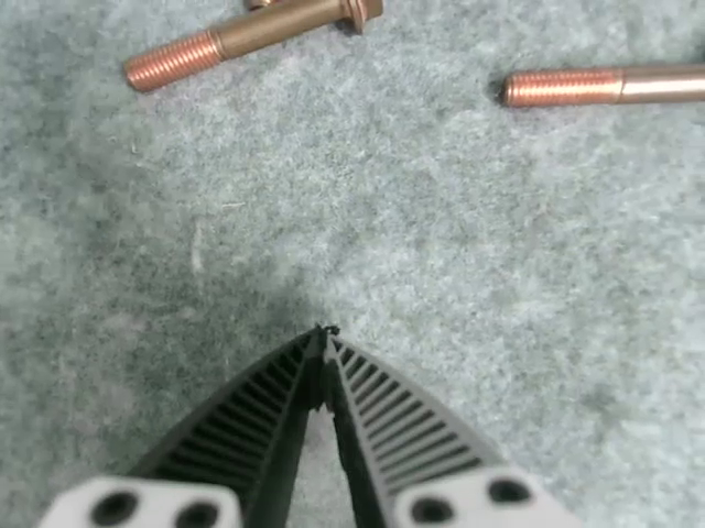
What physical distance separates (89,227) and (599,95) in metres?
0.144

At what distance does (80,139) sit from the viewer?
143 mm

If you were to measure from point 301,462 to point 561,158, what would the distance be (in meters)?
0.108

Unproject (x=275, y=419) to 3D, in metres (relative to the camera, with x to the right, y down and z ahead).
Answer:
(-0.015, 0.030, 0.097)

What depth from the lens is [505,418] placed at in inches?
5.16

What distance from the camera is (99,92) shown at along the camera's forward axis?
0.472 ft

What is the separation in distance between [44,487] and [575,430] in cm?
14.2

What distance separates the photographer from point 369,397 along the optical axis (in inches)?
3.91

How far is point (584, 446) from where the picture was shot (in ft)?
0.423

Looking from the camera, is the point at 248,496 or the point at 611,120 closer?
the point at 248,496

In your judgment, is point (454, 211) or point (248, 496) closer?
point (248, 496)

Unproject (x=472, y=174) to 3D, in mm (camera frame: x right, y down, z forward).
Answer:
(33, -24, 136)

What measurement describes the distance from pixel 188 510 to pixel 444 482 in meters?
0.038

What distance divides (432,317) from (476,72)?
0.069 meters

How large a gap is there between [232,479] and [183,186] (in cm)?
8.6

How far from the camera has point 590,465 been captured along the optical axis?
128 millimetres

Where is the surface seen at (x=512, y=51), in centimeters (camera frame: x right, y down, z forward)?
(4.4, -5.8, 13.7)

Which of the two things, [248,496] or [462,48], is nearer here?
[248,496]

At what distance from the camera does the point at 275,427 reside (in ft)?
0.314

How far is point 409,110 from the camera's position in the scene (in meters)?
0.138

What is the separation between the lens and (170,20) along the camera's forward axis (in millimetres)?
144
